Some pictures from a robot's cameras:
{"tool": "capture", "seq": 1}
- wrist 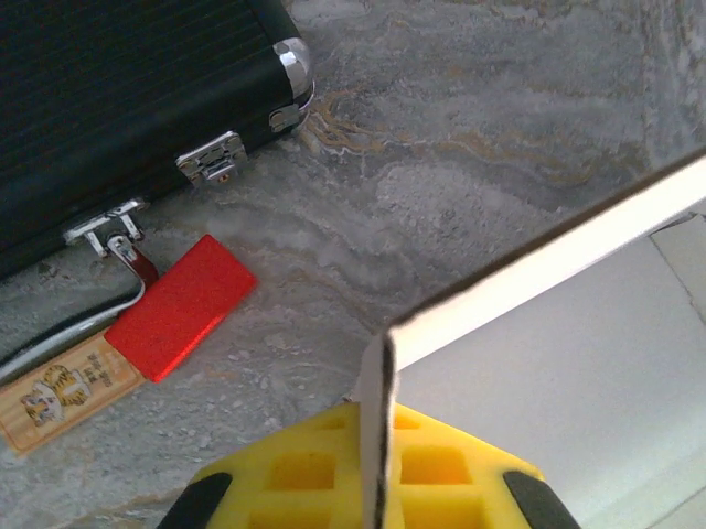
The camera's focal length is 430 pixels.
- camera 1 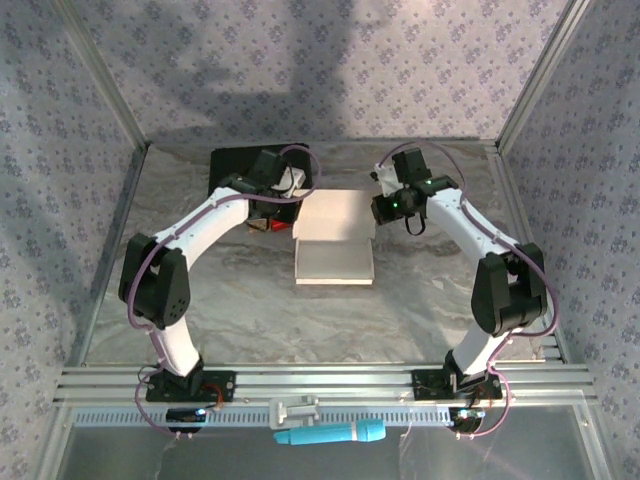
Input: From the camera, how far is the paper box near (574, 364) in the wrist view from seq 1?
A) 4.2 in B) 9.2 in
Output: B)
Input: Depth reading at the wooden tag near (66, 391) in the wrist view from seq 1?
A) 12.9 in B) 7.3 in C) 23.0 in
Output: B)
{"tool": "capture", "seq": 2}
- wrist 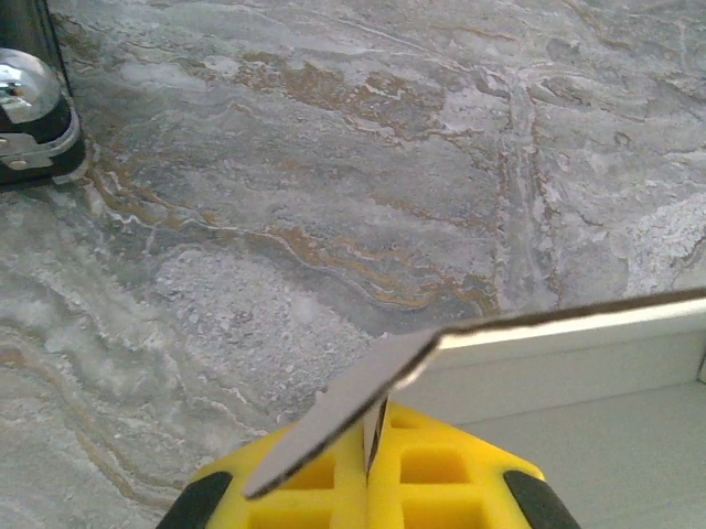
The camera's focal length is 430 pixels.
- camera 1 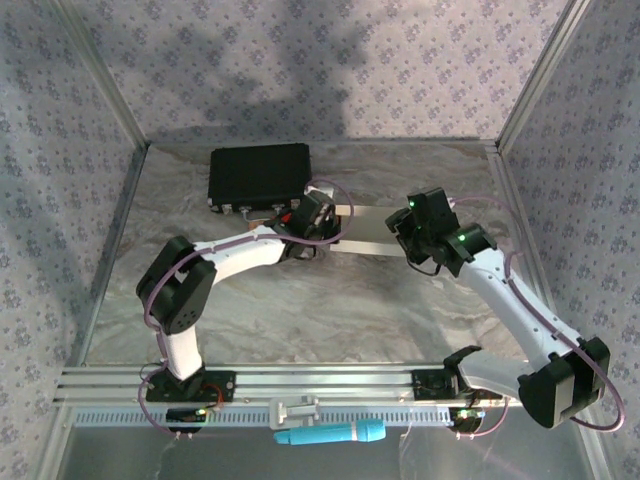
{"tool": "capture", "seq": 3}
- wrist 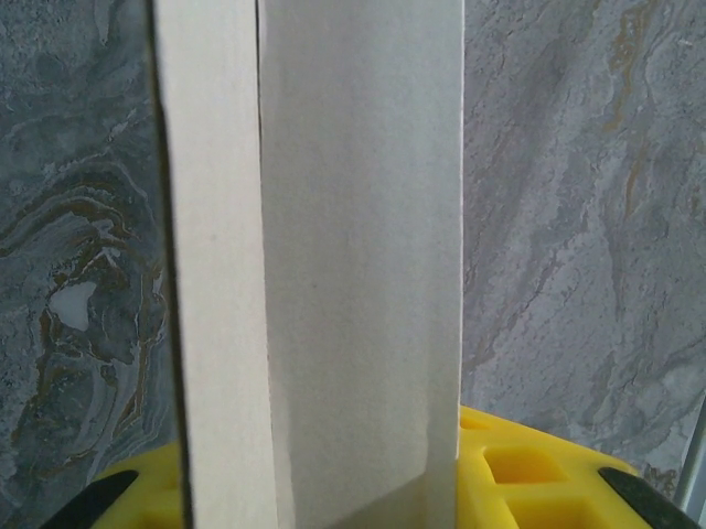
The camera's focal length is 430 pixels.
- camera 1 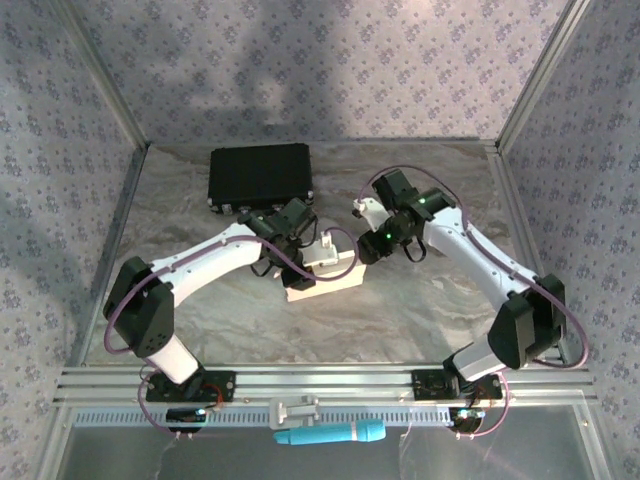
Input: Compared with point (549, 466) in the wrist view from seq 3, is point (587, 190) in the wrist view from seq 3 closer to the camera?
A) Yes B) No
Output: B)
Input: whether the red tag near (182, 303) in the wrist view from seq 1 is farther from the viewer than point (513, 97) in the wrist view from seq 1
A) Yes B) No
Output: B)
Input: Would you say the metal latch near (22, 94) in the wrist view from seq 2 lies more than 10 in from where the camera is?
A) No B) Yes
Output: A)
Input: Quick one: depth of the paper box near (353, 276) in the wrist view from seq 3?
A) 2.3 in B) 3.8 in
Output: A)
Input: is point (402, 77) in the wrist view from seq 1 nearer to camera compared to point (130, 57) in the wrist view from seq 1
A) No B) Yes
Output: A)
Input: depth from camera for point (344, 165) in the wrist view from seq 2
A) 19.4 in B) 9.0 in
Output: B)
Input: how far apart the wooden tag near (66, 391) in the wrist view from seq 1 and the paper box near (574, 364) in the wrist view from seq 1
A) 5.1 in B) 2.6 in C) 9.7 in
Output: C)
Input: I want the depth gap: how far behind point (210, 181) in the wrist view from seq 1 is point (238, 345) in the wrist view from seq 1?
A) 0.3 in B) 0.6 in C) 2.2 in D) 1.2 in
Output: D)
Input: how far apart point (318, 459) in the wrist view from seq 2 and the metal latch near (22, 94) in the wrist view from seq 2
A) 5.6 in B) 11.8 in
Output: A)
